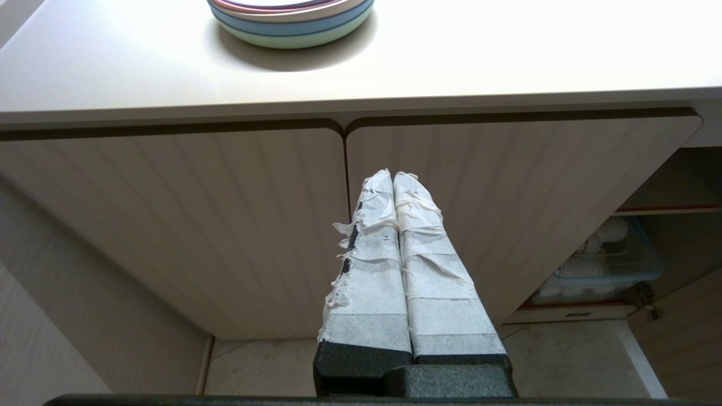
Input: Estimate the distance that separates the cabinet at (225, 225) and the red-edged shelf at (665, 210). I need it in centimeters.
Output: 90.8 centimeters
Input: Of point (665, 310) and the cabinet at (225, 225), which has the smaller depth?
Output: the cabinet at (225, 225)
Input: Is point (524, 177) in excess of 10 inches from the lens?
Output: yes
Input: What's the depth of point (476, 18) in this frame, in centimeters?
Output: 45.9 centimeters
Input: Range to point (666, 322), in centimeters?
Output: 94.9 centimeters
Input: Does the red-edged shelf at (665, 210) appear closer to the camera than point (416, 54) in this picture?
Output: no
